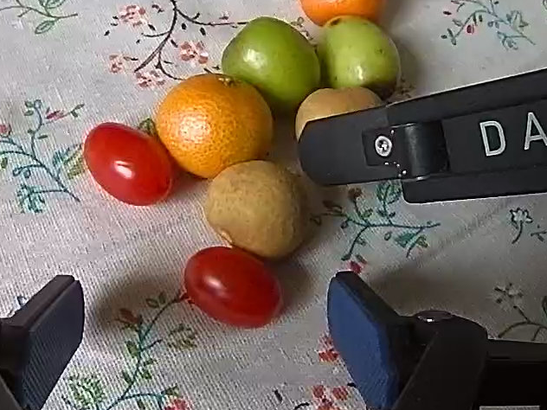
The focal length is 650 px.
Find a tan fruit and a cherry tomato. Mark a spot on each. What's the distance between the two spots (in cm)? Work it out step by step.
Tan fruit: pixel (254, 208), depth ≈ 17.2 cm
Cherry tomato: pixel (230, 285), depth ≈ 16.4 cm
Difference in the image plane ≈ 2.1 cm
Depth difference = 17.2 − 16.4 = 0.8 cm
Total distance = √(difference in the image plane² + depth difference²) = √(2.1² + 0.8²) = 2.2 cm
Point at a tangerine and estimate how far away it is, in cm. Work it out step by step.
Location: (210, 122)
Edge pixels: (162, 143), (266, 102)
Apparent size = √((266 − 162)² + (143 − 102)²) = 112 px
True size ≈ 3.3 cm
Distance from the camera = focal length × true size ÷ apparent size = 650 × 3.3 ÷ 112 = 19.2 cm
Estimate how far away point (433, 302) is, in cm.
17.8
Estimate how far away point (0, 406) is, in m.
0.074
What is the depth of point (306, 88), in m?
0.209
